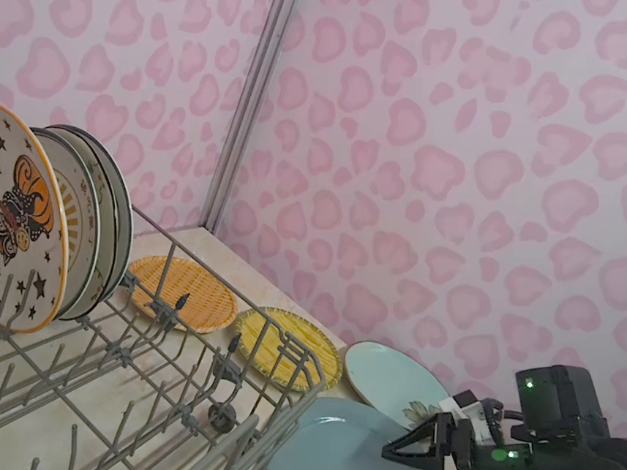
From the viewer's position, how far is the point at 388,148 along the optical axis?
86.9cm

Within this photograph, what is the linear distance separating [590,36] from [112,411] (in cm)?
76.8

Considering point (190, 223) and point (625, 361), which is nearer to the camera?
point (625, 361)

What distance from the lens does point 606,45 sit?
0.708 m

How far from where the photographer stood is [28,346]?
54.3 cm

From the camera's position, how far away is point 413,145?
848 millimetres

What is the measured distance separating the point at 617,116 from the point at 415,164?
0.284m

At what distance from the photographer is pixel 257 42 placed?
3.037ft

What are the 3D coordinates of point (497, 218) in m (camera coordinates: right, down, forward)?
(0.288, -0.022, 0.795)

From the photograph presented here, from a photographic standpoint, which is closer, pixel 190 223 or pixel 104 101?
pixel 104 101

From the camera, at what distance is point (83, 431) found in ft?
1.598

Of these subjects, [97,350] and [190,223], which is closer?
[97,350]

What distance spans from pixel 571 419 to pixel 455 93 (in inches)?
19.56

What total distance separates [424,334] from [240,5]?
61.7 centimetres

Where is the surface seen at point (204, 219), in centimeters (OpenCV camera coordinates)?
(-23.8, -2.8, 105.0)

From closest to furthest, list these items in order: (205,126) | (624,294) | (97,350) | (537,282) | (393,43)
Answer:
(97,350) < (624,294) < (537,282) < (393,43) < (205,126)

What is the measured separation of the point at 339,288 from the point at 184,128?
0.397 m

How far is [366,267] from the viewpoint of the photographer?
2.990ft

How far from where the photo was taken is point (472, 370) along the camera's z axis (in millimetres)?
835

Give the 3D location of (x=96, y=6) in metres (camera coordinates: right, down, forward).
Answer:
(-0.286, -0.278, 0.649)

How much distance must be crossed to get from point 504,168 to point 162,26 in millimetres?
559

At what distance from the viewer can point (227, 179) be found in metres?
1.016

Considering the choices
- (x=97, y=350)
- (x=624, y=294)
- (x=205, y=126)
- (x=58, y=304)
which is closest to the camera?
(x=58, y=304)
